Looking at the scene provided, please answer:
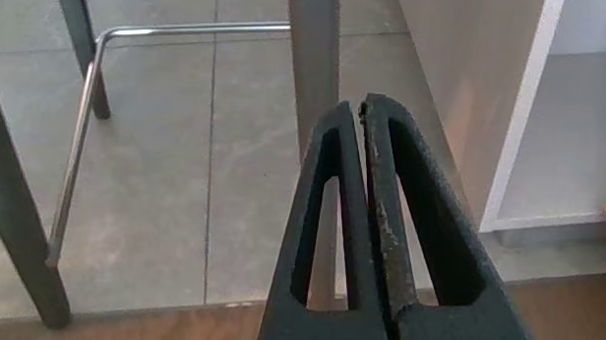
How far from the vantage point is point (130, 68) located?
118.8cm

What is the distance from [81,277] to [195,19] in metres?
0.635

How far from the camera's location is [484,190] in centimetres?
75.0

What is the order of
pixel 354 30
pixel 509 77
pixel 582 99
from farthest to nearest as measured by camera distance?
pixel 354 30
pixel 582 99
pixel 509 77

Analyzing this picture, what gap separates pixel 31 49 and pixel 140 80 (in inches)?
10.10

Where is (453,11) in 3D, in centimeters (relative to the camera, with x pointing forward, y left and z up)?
(82.4, -20.0, 21.1)

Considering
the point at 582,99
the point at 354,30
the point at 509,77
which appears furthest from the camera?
the point at 354,30

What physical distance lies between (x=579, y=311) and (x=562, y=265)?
0.227ft

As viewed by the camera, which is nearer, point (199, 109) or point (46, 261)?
point (46, 261)

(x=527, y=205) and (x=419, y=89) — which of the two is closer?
(x=527, y=205)

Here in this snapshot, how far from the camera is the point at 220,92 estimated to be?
113.2 cm

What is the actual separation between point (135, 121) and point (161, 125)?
4.9cm

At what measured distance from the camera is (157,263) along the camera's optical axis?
0.880 meters

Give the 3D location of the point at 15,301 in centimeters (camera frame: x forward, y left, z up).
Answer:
(84.1, 37.8, -17.2)

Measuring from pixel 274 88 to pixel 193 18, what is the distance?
30.1cm

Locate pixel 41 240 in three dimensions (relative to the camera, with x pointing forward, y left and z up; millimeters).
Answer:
(723, 296, -79)

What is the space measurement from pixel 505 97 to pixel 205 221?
47.2cm

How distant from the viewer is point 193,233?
91.6cm

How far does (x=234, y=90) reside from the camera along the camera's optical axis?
1.135 metres

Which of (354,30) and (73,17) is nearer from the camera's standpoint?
(73,17)

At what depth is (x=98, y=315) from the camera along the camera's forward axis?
0.827 meters

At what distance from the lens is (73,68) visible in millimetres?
1193

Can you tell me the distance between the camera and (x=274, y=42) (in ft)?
4.072
